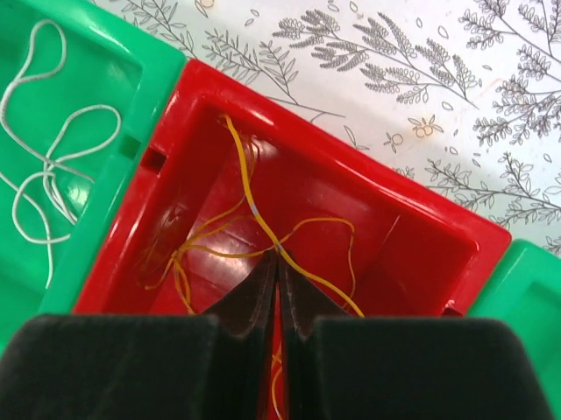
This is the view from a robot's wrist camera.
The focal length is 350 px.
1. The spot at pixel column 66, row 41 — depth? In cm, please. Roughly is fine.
Approximately 18cm.
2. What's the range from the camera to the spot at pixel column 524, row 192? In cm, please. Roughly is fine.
It's about 19cm away.
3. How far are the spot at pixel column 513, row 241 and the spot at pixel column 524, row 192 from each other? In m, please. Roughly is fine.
Best guess: 0.09m.
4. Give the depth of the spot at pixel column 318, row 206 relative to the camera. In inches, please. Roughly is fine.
7in, roughly.
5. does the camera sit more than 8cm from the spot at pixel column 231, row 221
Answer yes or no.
yes
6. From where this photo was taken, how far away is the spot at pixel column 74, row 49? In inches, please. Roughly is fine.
Close to 7in.
